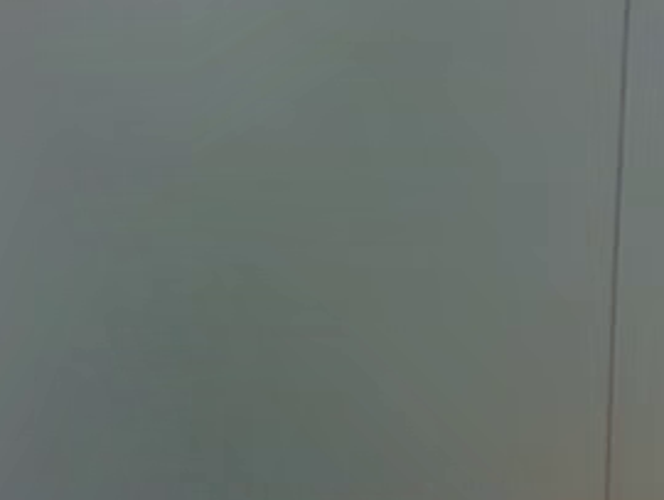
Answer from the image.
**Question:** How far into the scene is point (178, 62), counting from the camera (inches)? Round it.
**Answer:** 18 inches

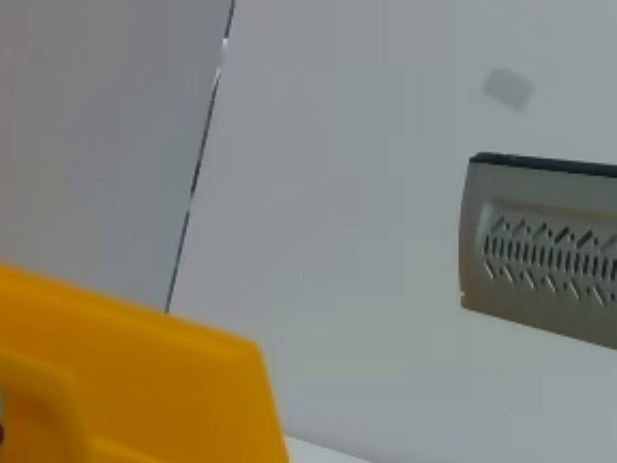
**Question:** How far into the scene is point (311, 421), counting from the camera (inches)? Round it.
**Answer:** 35 inches

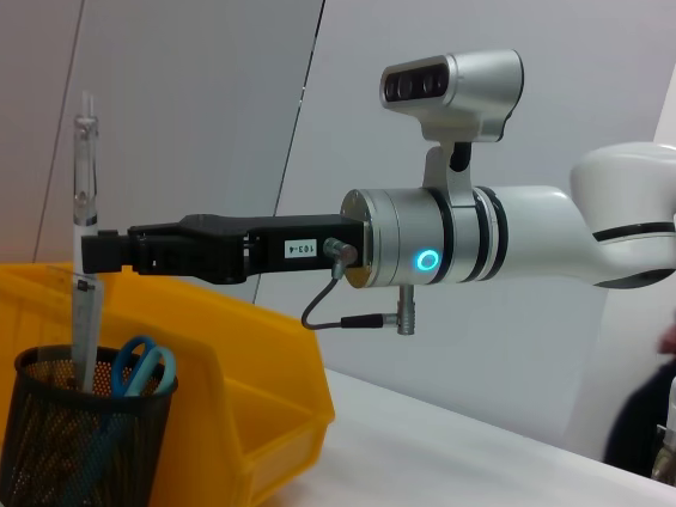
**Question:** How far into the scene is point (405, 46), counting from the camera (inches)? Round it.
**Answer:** 34 inches

